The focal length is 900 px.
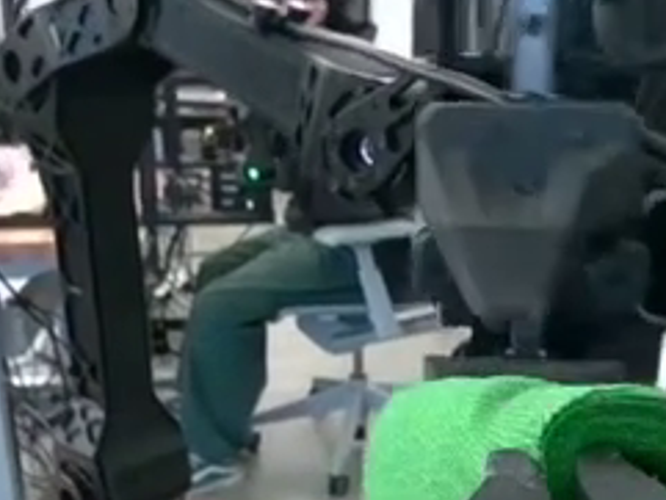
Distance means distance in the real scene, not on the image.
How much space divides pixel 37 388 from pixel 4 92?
6.531 ft

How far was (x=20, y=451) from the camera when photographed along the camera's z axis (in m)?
2.338

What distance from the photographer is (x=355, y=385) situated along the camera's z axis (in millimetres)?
2688

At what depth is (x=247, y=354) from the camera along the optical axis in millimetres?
2526

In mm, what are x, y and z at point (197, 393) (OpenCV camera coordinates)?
(-367, 401, 2531)

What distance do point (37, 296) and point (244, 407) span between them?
668 mm

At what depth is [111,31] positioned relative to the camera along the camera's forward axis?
480 mm

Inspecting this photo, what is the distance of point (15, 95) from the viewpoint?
536mm

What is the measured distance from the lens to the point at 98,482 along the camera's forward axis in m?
0.578

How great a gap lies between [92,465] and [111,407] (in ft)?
0.125

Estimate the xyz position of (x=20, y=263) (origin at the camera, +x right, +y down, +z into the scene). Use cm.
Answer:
(-66.4, 3.6, 205.2)

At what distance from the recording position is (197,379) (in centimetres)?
252.7

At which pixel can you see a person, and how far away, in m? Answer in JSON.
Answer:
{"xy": [266, 244], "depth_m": 2.520}

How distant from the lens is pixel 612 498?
8.2 cm
